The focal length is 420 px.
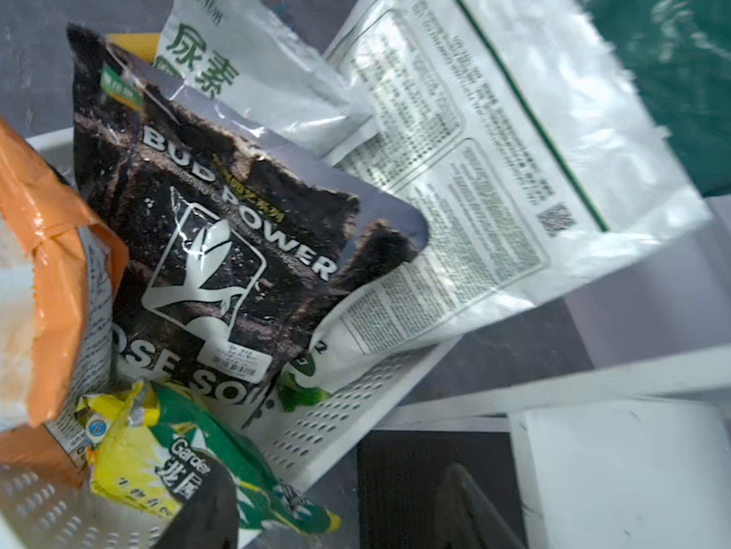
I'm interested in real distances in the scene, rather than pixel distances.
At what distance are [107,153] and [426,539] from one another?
35.0 centimetres

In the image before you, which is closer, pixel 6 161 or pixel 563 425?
pixel 6 161

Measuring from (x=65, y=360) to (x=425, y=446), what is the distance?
1.050ft

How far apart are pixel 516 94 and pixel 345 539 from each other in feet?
1.018

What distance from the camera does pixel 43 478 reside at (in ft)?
0.745

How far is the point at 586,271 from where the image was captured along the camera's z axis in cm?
22.6

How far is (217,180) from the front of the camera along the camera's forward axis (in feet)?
0.649

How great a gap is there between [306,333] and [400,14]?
0.584 feet

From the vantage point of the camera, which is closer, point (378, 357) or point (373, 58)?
point (373, 58)

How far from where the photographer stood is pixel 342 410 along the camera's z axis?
30.4 cm

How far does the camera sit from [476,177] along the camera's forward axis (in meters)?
0.236

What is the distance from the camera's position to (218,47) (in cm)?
21.2

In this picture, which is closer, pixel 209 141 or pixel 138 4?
pixel 209 141

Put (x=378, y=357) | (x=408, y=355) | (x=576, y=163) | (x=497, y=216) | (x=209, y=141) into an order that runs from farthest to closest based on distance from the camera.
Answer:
(x=408, y=355), (x=378, y=357), (x=497, y=216), (x=576, y=163), (x=209, y=141)

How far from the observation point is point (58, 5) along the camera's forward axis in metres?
0.351

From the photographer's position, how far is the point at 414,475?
371 millimetres

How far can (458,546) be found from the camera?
0.086m

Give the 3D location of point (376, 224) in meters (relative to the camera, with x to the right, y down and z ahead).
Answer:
(0.004, -0.022, 0.192)

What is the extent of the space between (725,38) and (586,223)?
85 mm

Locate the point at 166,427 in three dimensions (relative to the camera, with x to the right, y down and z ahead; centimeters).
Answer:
(-9.2, 6.5, 19.0)

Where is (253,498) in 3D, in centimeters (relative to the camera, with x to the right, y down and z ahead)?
(-5.2, 9.4, 19.2)

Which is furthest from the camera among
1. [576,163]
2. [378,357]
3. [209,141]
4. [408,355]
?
[408,355]

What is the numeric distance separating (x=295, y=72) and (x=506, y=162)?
119mm
